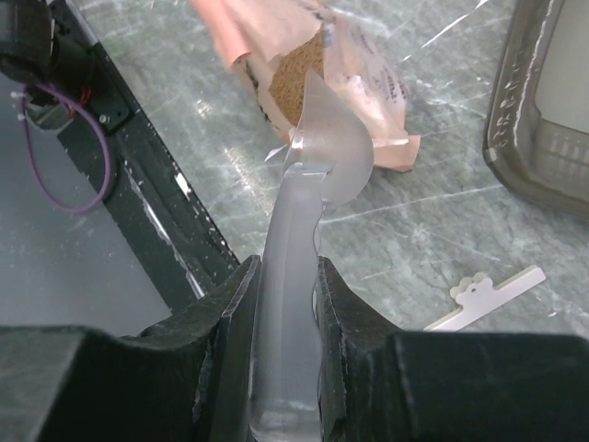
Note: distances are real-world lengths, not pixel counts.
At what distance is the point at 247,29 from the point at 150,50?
0.385 metres

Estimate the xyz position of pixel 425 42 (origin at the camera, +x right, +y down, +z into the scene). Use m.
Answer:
(0.146, -0.206, 0.420)

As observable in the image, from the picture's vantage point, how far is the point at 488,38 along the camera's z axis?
408 millimetres

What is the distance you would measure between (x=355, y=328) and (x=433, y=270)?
0.380 m

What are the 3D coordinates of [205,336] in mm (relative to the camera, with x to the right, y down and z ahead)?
(-18, 22, 68)

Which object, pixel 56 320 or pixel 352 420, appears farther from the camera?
pixel 56 320

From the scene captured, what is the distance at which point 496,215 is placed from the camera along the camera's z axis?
412 mm

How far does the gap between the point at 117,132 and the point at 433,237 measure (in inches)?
17.18

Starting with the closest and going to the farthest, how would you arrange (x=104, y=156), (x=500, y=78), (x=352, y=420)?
(x=352, y=420) → (x=500, y=78) → (x=104, y=156)

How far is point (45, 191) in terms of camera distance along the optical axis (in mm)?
512

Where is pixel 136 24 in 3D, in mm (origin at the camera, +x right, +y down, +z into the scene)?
(-223, -264, 486)

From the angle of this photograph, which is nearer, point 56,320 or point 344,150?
point 344,150

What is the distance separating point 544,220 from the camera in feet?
1.325

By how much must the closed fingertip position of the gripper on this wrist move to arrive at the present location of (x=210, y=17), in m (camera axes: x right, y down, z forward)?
(-0.037, -0.112, 0.018)

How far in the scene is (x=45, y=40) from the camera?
0.393 m

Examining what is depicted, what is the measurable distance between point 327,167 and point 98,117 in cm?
43.8

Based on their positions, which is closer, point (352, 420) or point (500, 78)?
point (352, 420)

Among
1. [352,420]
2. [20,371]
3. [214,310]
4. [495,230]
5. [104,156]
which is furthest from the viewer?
[104,156]

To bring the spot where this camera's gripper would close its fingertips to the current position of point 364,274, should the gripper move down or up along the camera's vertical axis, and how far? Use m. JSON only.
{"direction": "down", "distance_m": 0.049}

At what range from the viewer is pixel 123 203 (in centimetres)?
49.1

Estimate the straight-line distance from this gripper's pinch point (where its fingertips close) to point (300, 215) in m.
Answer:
0.023

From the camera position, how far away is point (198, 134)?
1.555 ft

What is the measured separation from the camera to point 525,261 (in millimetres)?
408

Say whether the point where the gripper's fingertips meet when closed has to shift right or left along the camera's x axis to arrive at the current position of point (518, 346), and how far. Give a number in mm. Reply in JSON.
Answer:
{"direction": "right", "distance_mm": 25}

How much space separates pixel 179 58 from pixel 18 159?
28.3 cm

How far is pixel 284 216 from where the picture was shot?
6.28 inches

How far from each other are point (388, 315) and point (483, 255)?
130mm
